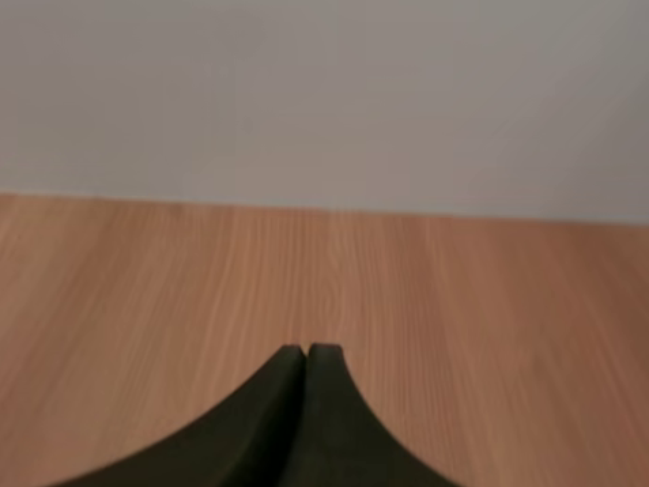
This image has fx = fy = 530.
1. Is point (412,91) less than 99 cm out from the lens? Reply YES or NO.
YES
2. For my depth test, please say which of point (414,219) and point (380,365) is the farther object. Reply in plain English.
I think point (414,219).
3. How far away does point (55,430) sit from the point where this was shot in centimeters? Reply in plain English.
34.5 cm.
